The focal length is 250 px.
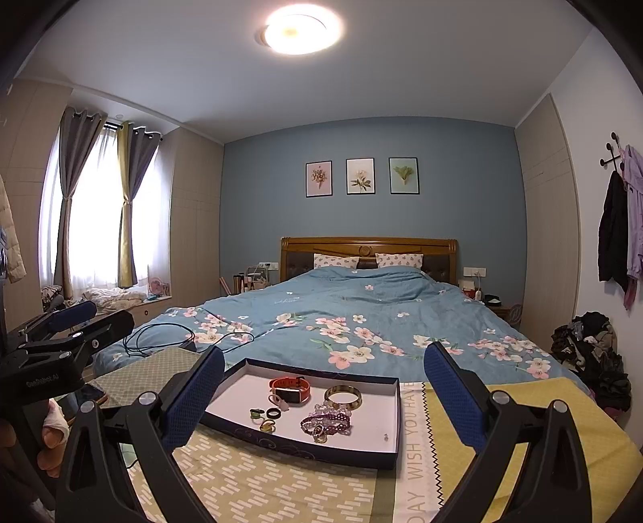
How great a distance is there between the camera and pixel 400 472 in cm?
21.1

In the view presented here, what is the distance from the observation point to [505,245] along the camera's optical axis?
2012 mm

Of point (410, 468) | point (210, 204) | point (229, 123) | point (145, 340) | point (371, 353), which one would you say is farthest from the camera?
point (210, 204)

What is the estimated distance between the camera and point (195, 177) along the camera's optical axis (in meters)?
2.441

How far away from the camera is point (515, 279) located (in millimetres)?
2013

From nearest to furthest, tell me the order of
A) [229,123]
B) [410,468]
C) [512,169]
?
[410,468], [512,169], [229,123]

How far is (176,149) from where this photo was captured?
82.41 inches

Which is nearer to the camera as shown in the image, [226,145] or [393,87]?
[393,87]

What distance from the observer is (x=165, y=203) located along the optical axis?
2.178 metres

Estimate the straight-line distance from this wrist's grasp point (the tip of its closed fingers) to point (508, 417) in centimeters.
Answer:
9.7

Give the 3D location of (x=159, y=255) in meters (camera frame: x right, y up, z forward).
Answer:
(-1.785, 0.255, 2.269)

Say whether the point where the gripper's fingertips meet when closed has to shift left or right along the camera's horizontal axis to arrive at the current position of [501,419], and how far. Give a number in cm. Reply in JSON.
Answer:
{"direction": "right", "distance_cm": 5.4}

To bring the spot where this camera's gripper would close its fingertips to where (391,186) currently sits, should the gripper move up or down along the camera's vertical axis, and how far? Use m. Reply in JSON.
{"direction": "up", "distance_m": 0.963}

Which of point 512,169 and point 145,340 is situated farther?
point 512,169

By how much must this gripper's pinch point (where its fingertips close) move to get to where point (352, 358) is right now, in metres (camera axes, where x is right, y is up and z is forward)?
(0.082, -0.190, 0.543)

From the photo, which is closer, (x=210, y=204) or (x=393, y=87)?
(x=393, y=87)

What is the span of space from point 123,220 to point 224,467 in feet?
8.835

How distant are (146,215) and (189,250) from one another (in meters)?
0.689

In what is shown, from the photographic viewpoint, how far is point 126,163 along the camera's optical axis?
1745 millimetres

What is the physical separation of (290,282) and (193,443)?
5.881 feet

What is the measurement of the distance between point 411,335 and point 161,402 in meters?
0.998

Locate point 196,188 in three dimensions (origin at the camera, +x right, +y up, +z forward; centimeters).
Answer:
(-148.8, 106.6, 250.1)

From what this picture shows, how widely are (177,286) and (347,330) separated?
2198 mm

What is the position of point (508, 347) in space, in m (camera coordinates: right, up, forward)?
(0.682, -0.253, 0.693)

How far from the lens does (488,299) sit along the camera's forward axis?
6.689 feet

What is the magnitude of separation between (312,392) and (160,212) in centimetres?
268.1

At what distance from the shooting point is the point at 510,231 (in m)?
1.972
